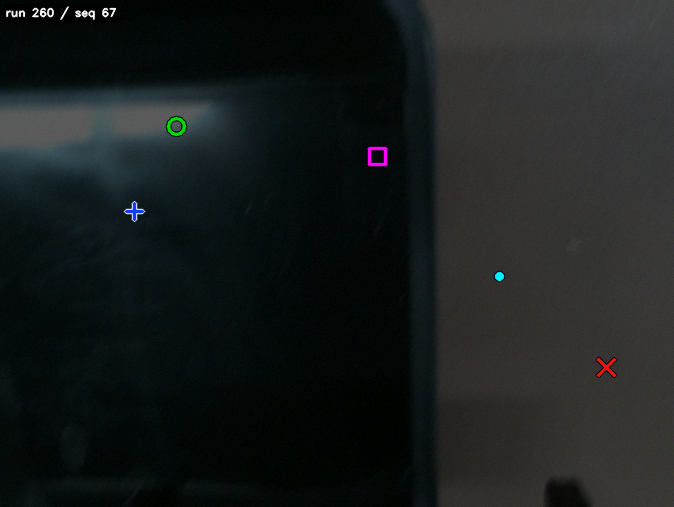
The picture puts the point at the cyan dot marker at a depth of 192 millimetres.
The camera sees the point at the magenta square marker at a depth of 185 millimetres.
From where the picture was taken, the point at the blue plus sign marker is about 203 millimetres away.
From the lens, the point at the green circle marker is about 195 millimetres away.
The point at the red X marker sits 192 millimetres from the camera.
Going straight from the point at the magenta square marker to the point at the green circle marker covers 60 millimetres.
